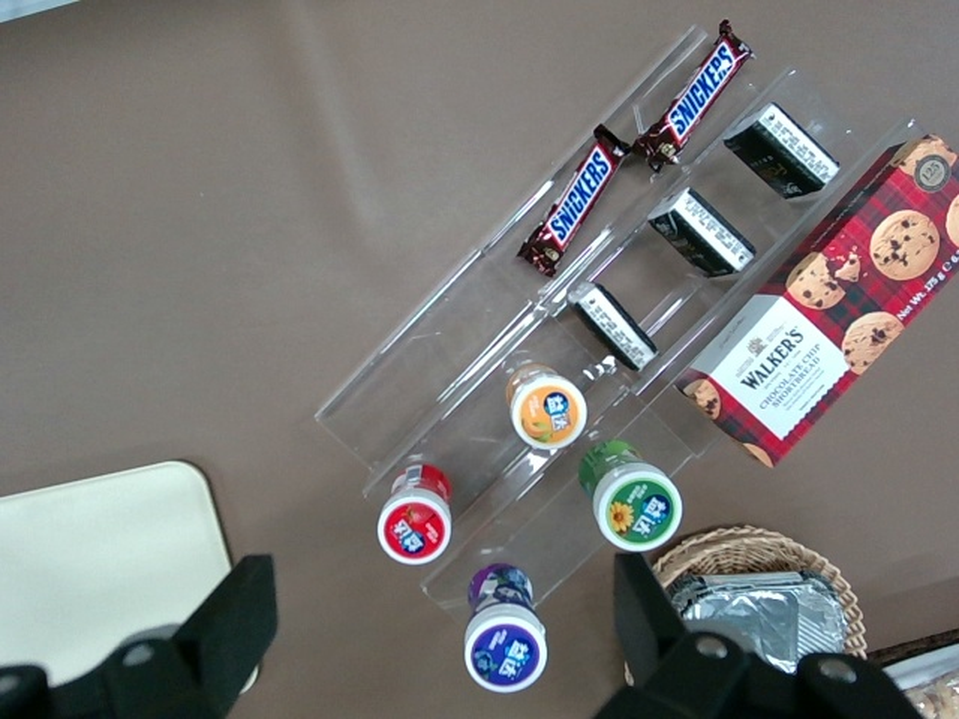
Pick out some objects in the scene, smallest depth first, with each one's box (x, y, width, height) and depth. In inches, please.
1. white bottle green cap: [593, 461, 90, 90], 15.2 in
2. white bottle purple cap: [465, 563, 82, 131], 16.4 in
3. white bottle red cap: [378, 464, 75, 101], 16.5 in
4. chocolate candy bar: [649, 189, 106, 88], 16.6 in
5. chocolate candy bar: [724, 103, 115, 96], 17.0 in
6. chocolate candy bar: [571, 283, 87, 88], 17.2 in
7. chocolate candy bar: [634, 19, 118, 153], 20.2 in
8. chocolate candy bar: [518, 126, 113, 151], 20.4 in
9. round wicker basket: [653, 526, 213, 133], 22.7 in
10. clear plastic organizer tray: [318, 27, 602, 590], 23.0 in

